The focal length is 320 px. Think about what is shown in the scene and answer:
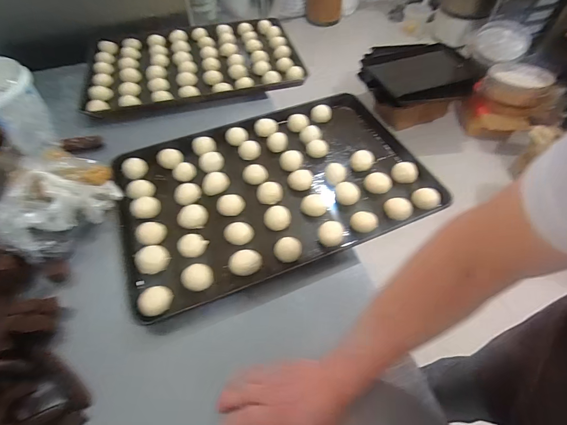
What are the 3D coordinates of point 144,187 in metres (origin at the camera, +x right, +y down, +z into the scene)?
(-0.277, -0.050, 0.632)

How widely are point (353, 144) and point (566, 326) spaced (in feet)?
1.612

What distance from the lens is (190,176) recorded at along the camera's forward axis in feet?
2.192

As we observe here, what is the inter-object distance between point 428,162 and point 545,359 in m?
1.586

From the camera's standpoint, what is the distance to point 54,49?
119.1cm

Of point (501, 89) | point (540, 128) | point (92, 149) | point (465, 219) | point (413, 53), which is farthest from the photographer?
point (413, 53)

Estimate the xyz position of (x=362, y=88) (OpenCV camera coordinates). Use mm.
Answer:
(654, -1031, 2631)

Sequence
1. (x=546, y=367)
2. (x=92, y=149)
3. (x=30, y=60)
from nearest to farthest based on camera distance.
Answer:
(x=546, y=367), (x=92, y=149), (x=30, y=60)

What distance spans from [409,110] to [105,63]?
5.263 feet

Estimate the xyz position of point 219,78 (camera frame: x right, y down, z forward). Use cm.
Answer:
(-17.9, -37.6, 88.8)

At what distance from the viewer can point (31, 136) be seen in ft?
2.246

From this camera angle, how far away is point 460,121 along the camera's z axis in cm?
198.0

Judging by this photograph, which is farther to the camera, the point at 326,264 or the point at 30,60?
the point at 30,60

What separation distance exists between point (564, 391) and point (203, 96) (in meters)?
0.897

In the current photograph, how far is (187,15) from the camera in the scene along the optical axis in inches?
62.74

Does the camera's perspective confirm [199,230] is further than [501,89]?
No

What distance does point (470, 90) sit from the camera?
5.723 ft

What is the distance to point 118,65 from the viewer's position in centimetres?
91.4

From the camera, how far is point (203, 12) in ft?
5.388

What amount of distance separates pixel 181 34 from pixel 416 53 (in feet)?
5.047

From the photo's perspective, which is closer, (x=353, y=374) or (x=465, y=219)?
(x=465, y=219)

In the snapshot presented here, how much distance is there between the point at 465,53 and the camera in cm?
197.1

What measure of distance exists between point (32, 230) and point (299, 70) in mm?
720
